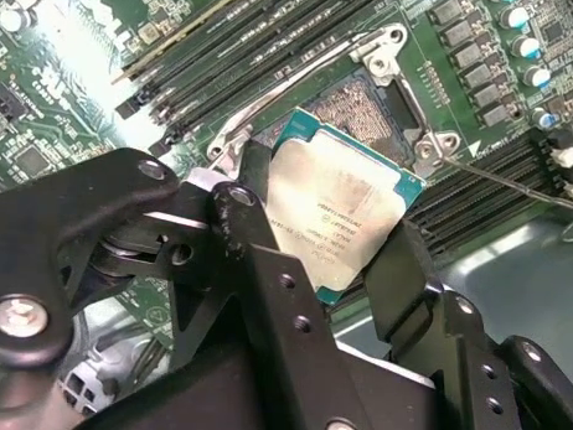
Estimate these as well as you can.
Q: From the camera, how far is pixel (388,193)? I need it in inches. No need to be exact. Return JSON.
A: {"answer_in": 6}
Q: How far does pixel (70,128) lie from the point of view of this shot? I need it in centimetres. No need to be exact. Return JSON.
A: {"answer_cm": 23}
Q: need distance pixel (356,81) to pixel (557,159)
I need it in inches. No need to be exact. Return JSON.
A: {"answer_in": 4}
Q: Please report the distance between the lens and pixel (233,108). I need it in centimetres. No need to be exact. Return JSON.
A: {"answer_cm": 22}
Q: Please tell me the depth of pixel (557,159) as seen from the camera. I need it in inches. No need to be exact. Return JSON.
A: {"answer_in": 9}
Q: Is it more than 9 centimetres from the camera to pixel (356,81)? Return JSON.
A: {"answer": true}
